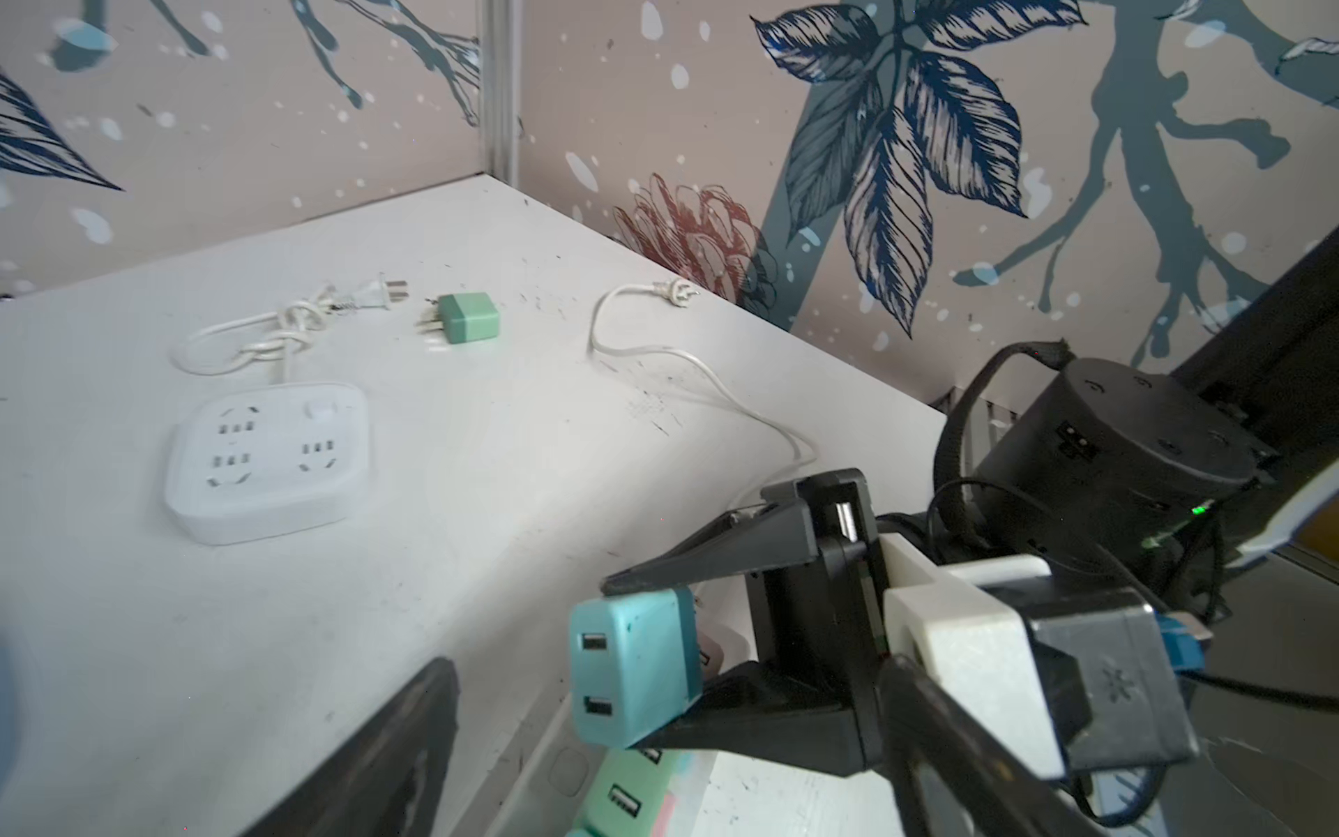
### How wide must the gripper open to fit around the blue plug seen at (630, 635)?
roughly 0.046 m

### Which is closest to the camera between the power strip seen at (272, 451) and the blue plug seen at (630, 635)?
the blue plug

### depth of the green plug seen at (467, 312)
roughly 0.429 m

